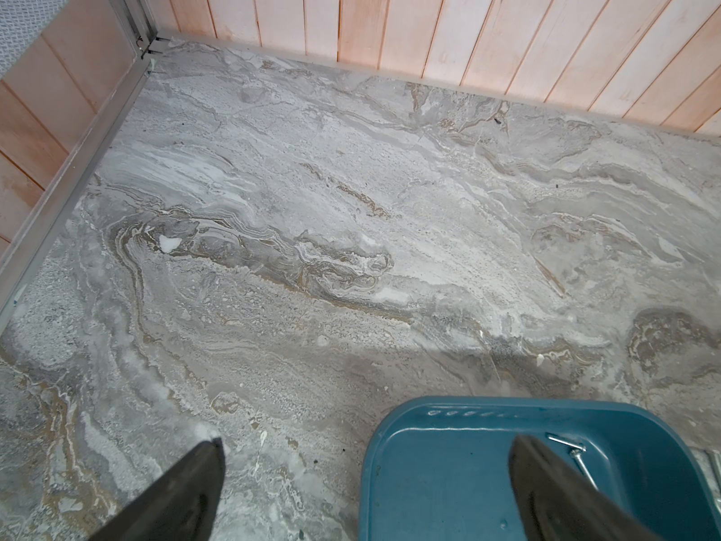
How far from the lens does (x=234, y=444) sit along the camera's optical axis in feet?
0.781

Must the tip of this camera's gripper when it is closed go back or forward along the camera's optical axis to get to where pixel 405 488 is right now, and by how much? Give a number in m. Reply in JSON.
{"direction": "forward", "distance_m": 0.138}

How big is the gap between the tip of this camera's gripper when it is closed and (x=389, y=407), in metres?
0.177

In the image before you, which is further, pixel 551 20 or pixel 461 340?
pixel 551 20

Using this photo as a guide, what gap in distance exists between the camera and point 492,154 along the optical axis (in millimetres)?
402

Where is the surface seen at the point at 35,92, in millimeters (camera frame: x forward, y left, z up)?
(343, 355, 183)

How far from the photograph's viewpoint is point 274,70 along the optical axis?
17.04 inches

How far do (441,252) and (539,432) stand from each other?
180 millimetres

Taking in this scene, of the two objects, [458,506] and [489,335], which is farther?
[489,335]

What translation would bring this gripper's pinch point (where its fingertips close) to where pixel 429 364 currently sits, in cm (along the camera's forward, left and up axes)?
(18.3, -6.1, -2.9)

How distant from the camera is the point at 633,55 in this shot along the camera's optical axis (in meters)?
0.414

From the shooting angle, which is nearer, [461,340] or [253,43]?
[461,340]

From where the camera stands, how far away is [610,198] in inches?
15.32

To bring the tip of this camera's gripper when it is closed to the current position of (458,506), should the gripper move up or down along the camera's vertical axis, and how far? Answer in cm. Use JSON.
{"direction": "down", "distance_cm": 12.0}

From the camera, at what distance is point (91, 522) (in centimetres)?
21.1

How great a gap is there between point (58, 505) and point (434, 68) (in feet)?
1.982

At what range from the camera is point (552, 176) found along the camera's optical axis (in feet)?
1.296

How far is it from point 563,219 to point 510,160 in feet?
0.324

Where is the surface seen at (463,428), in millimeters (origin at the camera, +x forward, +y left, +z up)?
(255, -88, -126)

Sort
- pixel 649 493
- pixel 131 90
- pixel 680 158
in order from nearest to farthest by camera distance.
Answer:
pixel 649 493, pixel 131 90, pixel 680 158

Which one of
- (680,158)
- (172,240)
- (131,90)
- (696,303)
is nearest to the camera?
(172,240)

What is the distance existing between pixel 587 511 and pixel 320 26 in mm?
547

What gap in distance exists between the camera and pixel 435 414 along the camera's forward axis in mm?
236

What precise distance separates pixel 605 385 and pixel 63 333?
491 millimetres

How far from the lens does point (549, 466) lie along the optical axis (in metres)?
0.075

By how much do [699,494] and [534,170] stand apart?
1.086 feet

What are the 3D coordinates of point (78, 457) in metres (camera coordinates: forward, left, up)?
(0.226, 0.208, -0.129)
